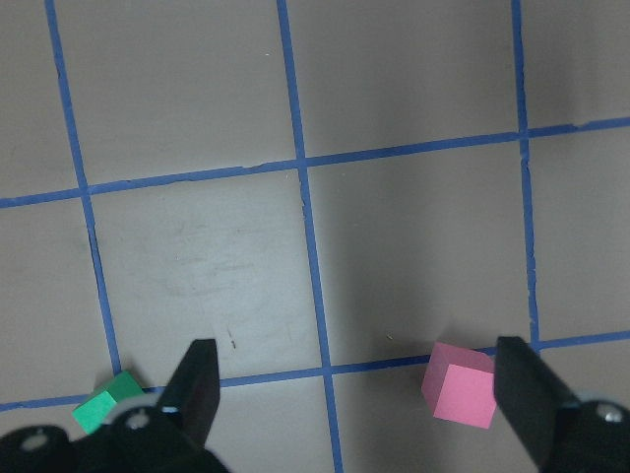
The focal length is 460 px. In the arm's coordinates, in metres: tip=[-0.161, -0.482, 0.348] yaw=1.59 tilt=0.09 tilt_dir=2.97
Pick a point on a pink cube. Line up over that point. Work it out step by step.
Pink cube: pixel (460, 373)
Going straight down, the gripper lands at: (335, 233)
Gap right in the picture: about 0.123 m
Gap up in the picture: about -0.137 m
Picture right, in the arm's axes = (cos(yaw), sin(yaw)) = (cos(1.59), sin(1.59)) = (-0.019, 1.000)
Picture up, in the arm's axes = (-sin(yaw), cos(yaw)) = (-1.000, -0.019)
Move = gap right * picture right + gap up * picture up = 0.123 * (-0.019, 1.000) + (-0.137) * (-1.000, -0.019) = (0.135, 0.126) m
Goal = tip + move = (-0.161, -0.482) + (0.135, 0.126) = (-0.026, -0.356) m
Length of the move = sqrt(0.135^2 + 0.126^2) = 0.185 m
Lined up before moving (within 0.02 m)? 0.185 >= 0.02, so no
